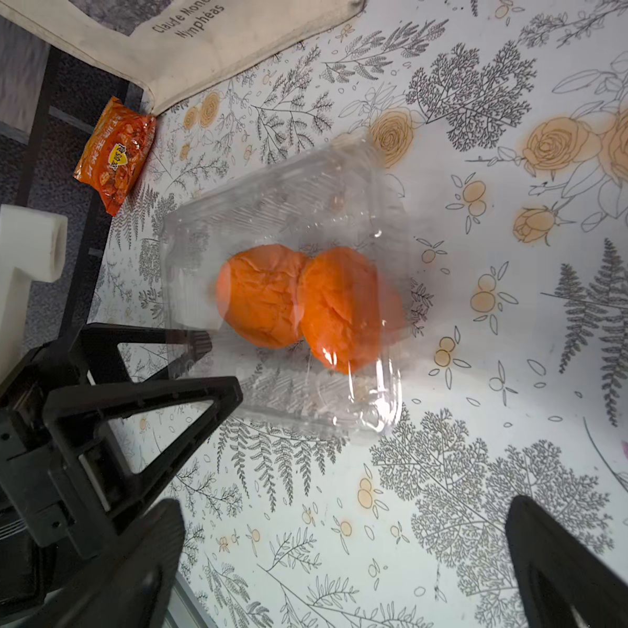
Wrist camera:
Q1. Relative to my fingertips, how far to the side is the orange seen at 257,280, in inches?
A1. left 2.2 in

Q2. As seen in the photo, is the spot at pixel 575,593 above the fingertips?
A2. no

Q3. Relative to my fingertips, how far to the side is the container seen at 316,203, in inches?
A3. left 0.8 in

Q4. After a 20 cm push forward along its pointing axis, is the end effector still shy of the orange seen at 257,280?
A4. no

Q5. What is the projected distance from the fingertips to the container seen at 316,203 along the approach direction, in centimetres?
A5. about 22.4 cm

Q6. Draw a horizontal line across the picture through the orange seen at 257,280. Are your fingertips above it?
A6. no

